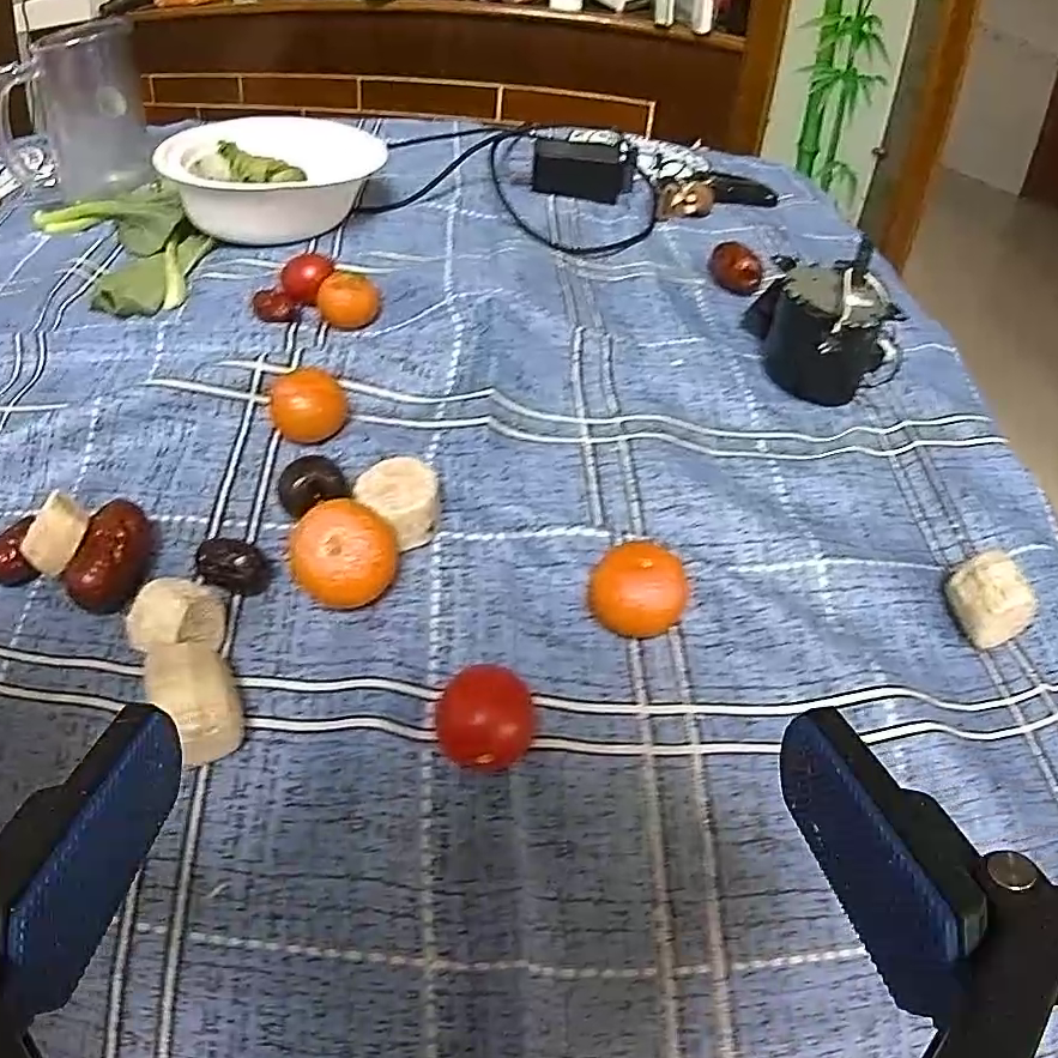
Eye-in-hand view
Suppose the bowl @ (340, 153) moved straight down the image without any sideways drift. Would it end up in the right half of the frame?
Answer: no
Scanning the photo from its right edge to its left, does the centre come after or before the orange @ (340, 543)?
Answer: before
